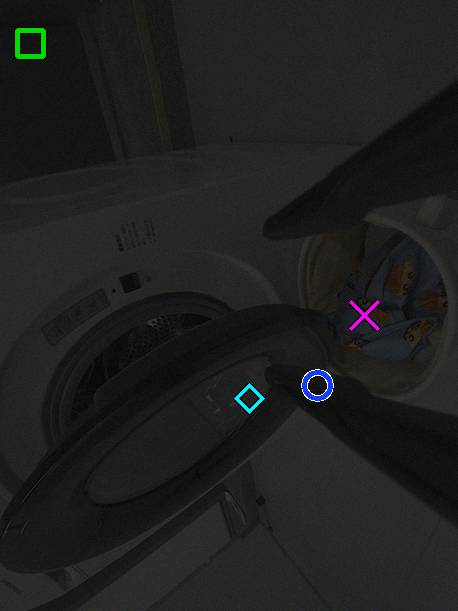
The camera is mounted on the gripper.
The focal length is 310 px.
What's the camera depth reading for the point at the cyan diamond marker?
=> 60.7 cm.
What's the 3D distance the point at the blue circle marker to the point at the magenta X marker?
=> 40.3 cm.
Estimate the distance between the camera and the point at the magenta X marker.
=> 45.0 cm.
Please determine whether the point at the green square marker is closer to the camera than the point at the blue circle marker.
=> No.
